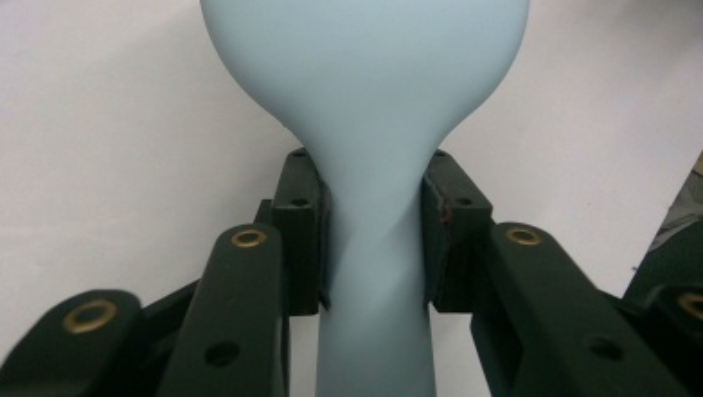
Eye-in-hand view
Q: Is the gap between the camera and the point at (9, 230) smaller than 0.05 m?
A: no
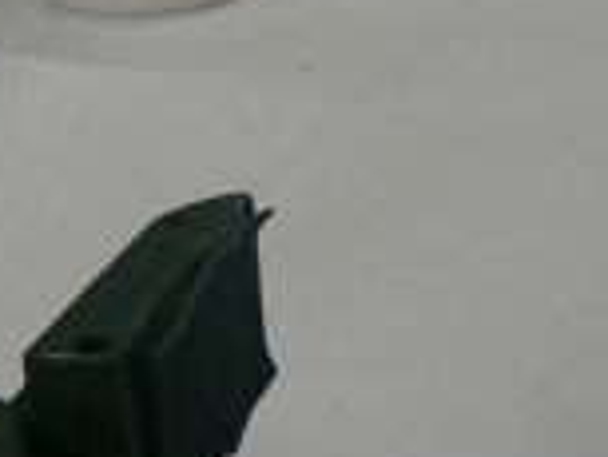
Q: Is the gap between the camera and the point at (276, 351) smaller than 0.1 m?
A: no
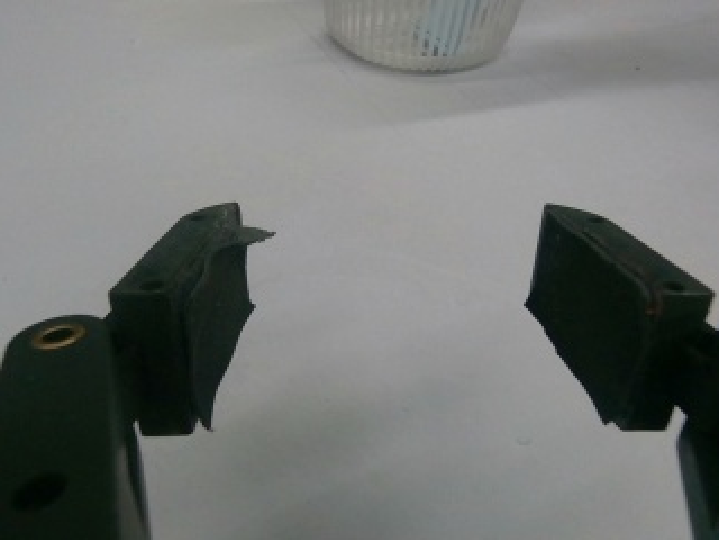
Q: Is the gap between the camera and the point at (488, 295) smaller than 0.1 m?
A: no
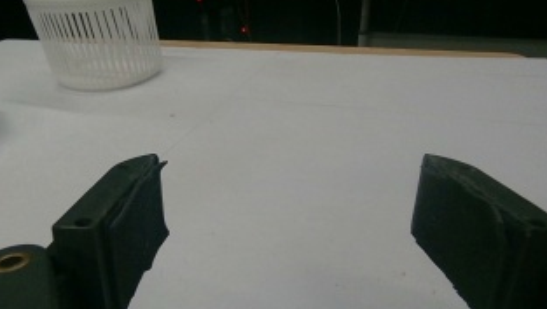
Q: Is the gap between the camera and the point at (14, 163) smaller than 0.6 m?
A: yes
